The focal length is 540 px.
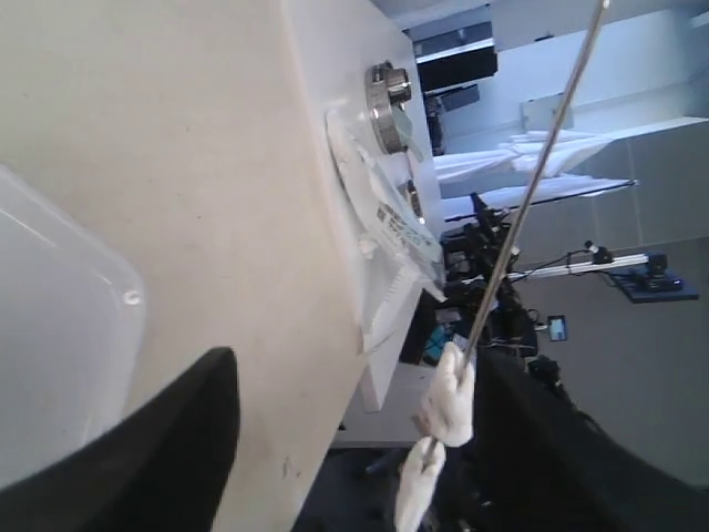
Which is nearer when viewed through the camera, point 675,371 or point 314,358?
point 314,358

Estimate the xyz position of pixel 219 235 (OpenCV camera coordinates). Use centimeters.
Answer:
(-11.7, -0.5, 48.0)

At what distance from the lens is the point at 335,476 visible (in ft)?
8.647

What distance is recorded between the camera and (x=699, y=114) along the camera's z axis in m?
5.620

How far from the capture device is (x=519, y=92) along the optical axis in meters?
5.665

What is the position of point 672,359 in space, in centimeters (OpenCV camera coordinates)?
(317.4, 118.1, 547.0)

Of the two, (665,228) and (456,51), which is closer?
(456,51)

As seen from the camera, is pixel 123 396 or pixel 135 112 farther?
pixel 135 112

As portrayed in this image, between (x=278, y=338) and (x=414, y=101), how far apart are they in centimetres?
149.4

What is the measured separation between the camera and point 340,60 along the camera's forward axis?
99.5 centimetres

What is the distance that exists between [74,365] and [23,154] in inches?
4.63

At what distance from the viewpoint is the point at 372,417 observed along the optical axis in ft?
5.452

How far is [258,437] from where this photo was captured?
48.0 centimetres

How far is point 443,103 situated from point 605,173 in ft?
6.184

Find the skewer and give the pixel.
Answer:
(535, 178)

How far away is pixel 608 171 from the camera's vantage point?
5806mm

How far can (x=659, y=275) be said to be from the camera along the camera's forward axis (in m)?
1.603

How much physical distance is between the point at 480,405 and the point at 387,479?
10.999 ft
